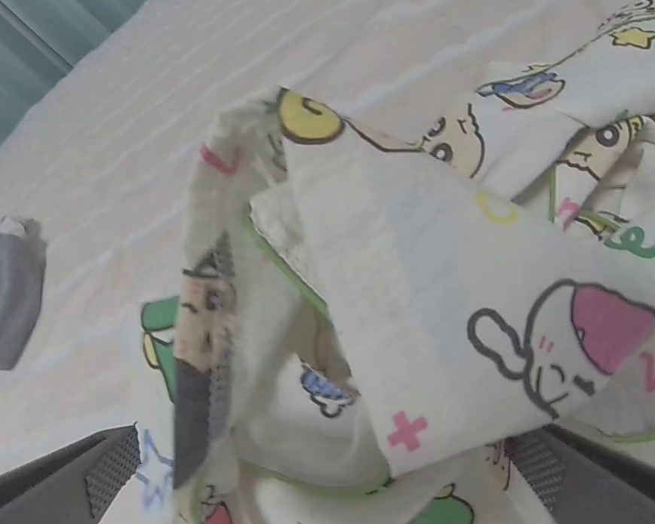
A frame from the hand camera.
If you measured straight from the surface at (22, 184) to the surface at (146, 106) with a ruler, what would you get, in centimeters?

41 cm

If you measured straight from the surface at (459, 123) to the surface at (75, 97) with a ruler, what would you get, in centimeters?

92 cm

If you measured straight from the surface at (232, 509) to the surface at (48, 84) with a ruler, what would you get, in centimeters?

170 cm

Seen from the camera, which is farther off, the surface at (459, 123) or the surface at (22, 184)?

the surface at (22, 184)

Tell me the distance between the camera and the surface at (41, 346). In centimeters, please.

32 cm

